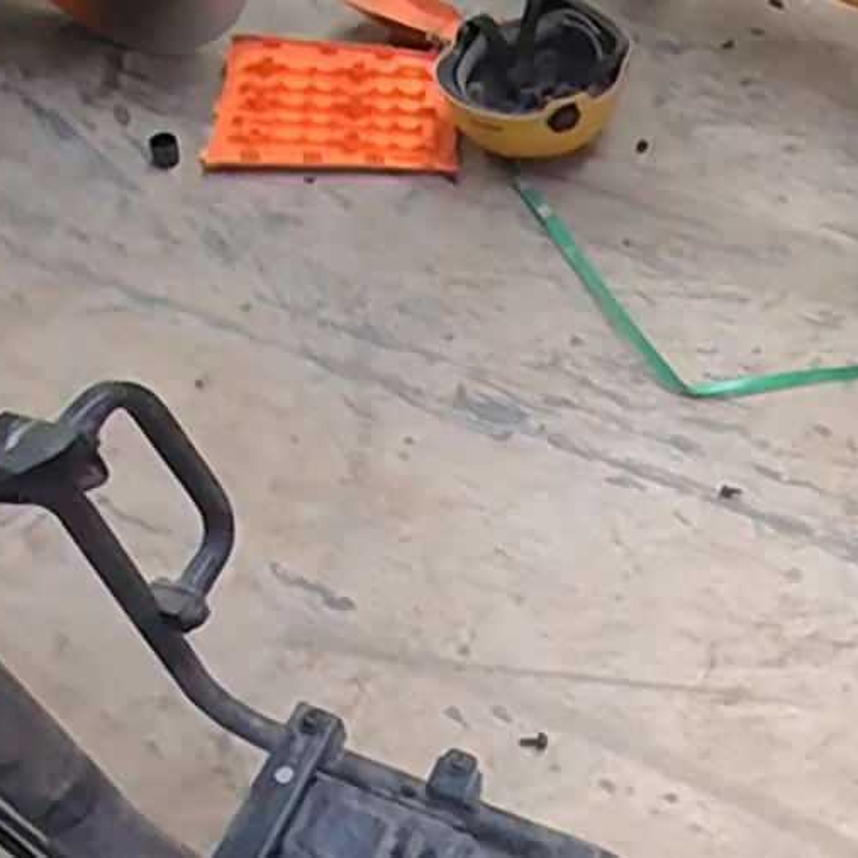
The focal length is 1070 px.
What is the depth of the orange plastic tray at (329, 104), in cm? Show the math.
Endpoints: (211, 129), (459, 135)
True span ~ 36.3 cm
Apparent span = sqrt((459 - 211)**2 + (135 - 129)**2) = 248 px
Distance = focal length * true span / apparent span = 1070 * 36.3 / 248 = 156.6 cm
